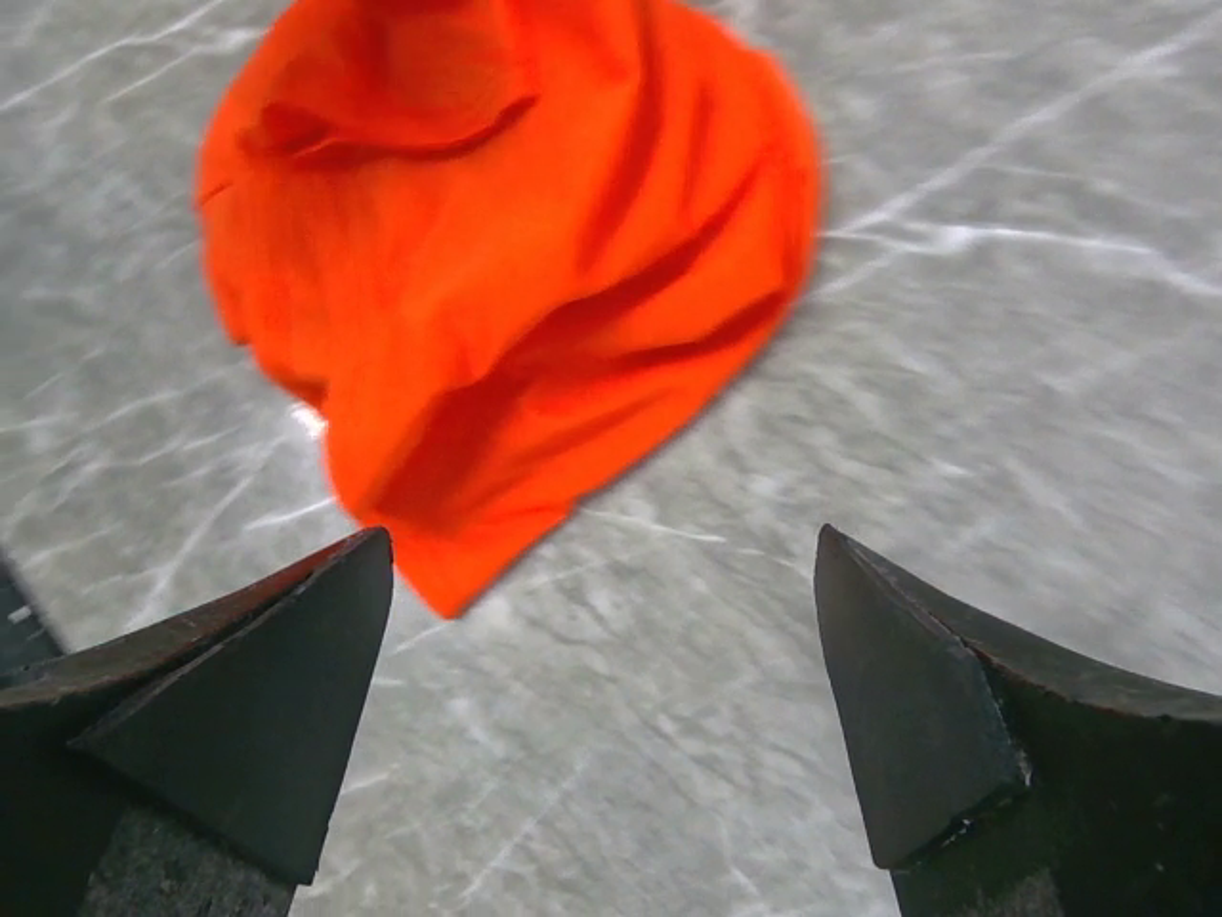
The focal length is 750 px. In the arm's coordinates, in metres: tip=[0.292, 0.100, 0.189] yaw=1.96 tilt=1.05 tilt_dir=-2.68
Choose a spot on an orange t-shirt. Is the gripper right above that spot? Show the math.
Orange t-shirt: at (516, 251)
Where the gripper would land: (673, 566)
Offset right in the picture ≈ -0.051 m
Offset up in the picture ≈ 0.115 m
Picture right, in the arm's axes = (cos(yaw), sin(yaw)) = (cos(1.96), sin(1.96)) = (-0.379, 0.925)
Picture up, in the arm's axes = (-sin(yaw), cos(yaw)) = (-0.925, -0.379)
Move = offset right · picture right + offset up · picture up = -0.051 · (-0.379, 0.925) + 0.115 · (-0.925, -0.379) = (-0.087, -0.091) m
Goal = tip + move = (0.292, 0.100) + (-0.087, -0.091) = (0.205, 0.009) m
Distance to move = √((-0.087)² + (-0.091)²) = 0.126 m
Lined up (within 0.02 m)? 0.126 ≥ 0.02, so no
